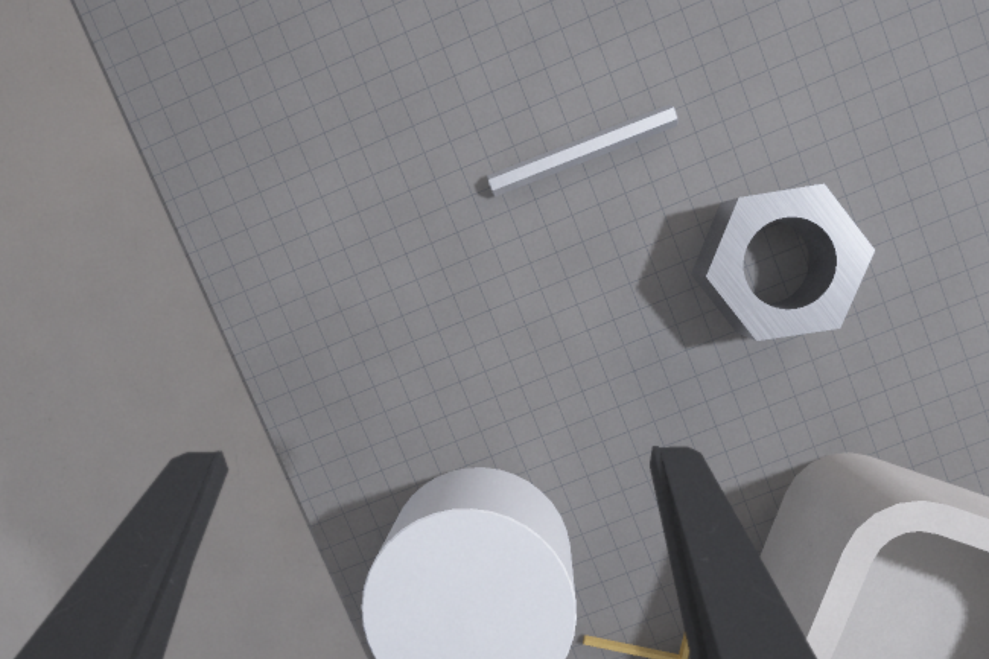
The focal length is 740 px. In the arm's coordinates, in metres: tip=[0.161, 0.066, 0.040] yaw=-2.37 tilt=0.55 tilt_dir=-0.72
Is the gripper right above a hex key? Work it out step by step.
Hex key: pixel (642, 650)
Going straight down, the gripper lands at: (489, 353)
Gap right in the image ≈ 0.047 m
Gap up in the image ≈ -0.093 m
Image right, in the arm's axes = (cos(yaw), sin(yaw)) = (cos(-2.37), sin(-2.37)) = (-0.717, -0.697)
Image up, in the arm's axes = (-sin(yaw), cos(yaw)) = (0.697, -0.717)
Move = gap right · image right + gap up · image up = 0.047 · (-0.717, -0.697) + (-0.093) · (0.697, -0.717) = (-0.099, 0.034) m
Target = tip + move = (0.161, 0.066) + (-0.099, 0.034) = (0.062, 0.100) m
Length of the move = √((-0.099)² + 0.034²) = 0.105 m
Lined up (within 0.02 m)? 0.105 ≥ 0.02, so no
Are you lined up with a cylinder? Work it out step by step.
Cylinder: pixel (472, 591)
Going straight down, the gripper lands at: (489, 353)
Gap right in the image ≈ -0.003 m
Gap up in the image ≈ -0.056 m
Image right, in the arm's axes = (cos(yaw), sin(yaw)) = (cos(-2.37), sin(-2.37)) = (-0.717, -0.697)
Image up, in the arm's axes = (-sin(yaw), cos(yaw)) = (0.697, -0.717)
Move = gap right · image right + gap up · image up = -0.003 · (-0.717, -0.697) + (-0.056) · (0.697, -0.717) = (-0.037, 0.042) m
Target = tip + move = (0.161, 0.066) + (-0.037, 0.042) = (0.124, 0.108) m
Length of the move = √((-0.037)² + 0.042²) = 0.056 m
Lined up (within 0.02 m)? 0.056 ≥ 0.02, so no
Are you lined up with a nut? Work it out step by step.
Nut: pixel (822, 280)
Going straight down, the gripper lands at: (489, 353)
Gap right in the image ≈ 0.092 m
Gap up in the image ≈ 0.022 m
Image right, in the arm's axes = (cos(yaw), sin(yaw)) = (cos(-2.37), sin(-2.37)) = (-0.717, -0.697)
Image up, in the arm's axes = (-sin(yaw), cos(yaw)) = (0.697, -0.717)
Move = gap right · image right + gap up · image up = 0.092 · (-0.717, -0.697) + 0.022 · (0.697, -0.717) = (-0.051, -0.080) m
Target = tip + move = (0.161, 0.066) + (-0.051, -0.080) = (0.110, -0.014) m
Length of the move = √((-0.051)² + (-0.080)²) = 0.095 m
Lined up (within 0.02 m)? 0.095 ≥ 0.02, so no
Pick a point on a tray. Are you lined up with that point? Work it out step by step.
Tray: pixel (954, 594)
Going straight down, the gripper lands at: (489, 353)
Gap right in the image ≈ 0.140 m
Gap up in the image ≈ -0.073 m
Image right, in the arm's axes = (cos(yaw), sin(yaw)) = (cos(-2.37), sin(-2.37)) = (-0.717, -0.697)
Image up, in the arm's axes = (-sin(yaw), cos(yaw)) = (0.697, -0.717)
Move = gap right · image right + gap up · image up = 0.140 · (-0.717, -0.697) + (-0.073) · (0.697, -0.717) = (-0.151, -0.045) m
Target = tip + move = (0.161, 0.066) + (-0.151, -0.045) = (0.010, 0.021) m
Length of the move = √((-0.151)² + (-0.045)²) = 0.158 m
Lined up (within 0.02 m)? 0.158 ≥ 0.02, so no
